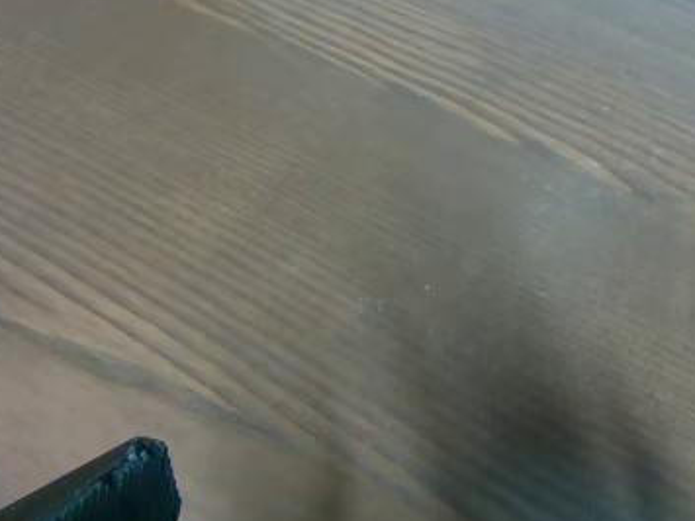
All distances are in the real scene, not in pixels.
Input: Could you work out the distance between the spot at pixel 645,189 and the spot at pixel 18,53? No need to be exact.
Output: About 316 mm apart.
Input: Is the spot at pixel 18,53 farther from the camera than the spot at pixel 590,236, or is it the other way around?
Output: I think the spot at pixel 18,53.
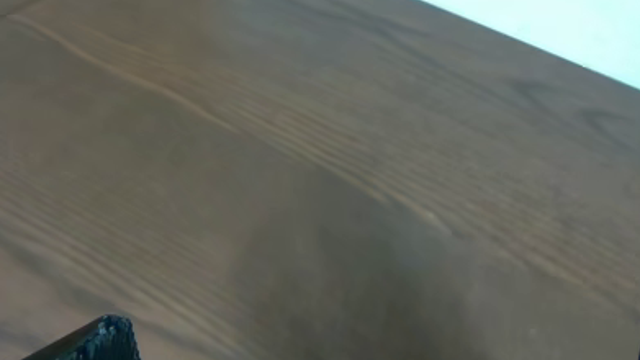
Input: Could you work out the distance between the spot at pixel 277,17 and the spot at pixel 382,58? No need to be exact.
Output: About 139 mm apart.
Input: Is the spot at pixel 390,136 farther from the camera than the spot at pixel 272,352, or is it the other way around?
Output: I think the spot at pixel 390,136.
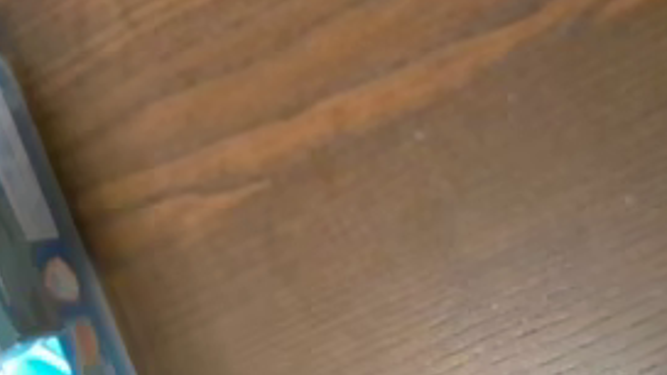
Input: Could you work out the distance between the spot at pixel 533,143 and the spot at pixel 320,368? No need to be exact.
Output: About 121 mm apart.
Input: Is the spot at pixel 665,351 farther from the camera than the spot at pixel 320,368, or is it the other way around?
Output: I think the spot at pixel 320,368.
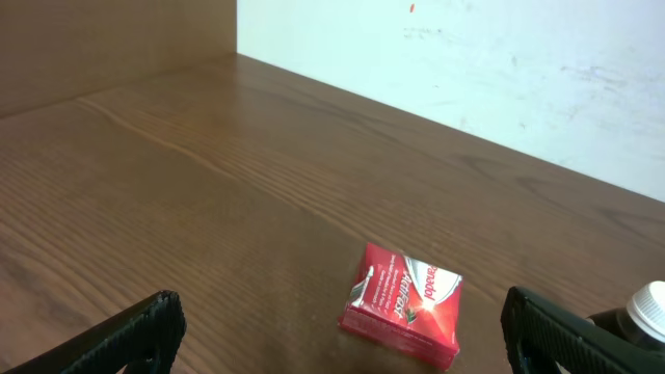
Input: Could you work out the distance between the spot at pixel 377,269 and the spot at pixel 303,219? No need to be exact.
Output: About 113 mm apart.
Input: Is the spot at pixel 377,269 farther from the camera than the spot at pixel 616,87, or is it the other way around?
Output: I think the spot at pixel 616,87.
